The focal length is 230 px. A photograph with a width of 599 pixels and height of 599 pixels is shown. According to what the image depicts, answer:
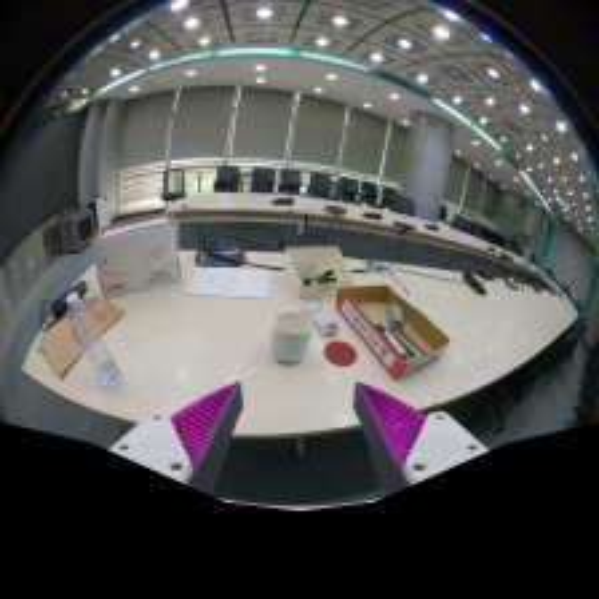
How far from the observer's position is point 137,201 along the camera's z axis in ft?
13.27

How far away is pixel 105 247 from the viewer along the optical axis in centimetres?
52.9

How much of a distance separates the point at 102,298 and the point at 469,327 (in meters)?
1.46

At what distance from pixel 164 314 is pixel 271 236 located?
2.17 m

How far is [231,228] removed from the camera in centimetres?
247.2

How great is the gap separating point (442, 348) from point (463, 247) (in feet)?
8.53

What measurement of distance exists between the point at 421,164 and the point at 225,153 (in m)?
4.17

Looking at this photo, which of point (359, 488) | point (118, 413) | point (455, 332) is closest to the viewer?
point (118, 413)

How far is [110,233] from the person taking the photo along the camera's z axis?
0.57m

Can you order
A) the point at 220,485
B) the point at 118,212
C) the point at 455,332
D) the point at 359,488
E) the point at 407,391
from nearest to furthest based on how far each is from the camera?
the point at 407,391, the point at 455,332, the point at 220,485, the point at 359,488, the point at 118,212

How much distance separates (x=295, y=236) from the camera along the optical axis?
2700 mm

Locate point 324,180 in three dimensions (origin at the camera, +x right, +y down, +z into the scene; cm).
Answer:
(55.3, -272.6, 491.4)

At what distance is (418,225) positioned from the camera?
2475 mm

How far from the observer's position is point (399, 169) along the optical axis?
575.2cm

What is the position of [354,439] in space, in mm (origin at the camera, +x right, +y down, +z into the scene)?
(313, 831, 1163)

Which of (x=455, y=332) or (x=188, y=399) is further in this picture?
(x=455, y=332)

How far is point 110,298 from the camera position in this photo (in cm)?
61.9

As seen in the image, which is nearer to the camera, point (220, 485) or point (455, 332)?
point (455, 332)

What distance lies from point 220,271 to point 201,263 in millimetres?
100

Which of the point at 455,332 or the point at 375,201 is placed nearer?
the point at 455,332

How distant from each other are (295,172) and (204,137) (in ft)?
7.57

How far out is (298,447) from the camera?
102.9 centimetres

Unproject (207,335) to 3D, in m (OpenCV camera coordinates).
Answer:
(-0.250, 0.100, 0.584)
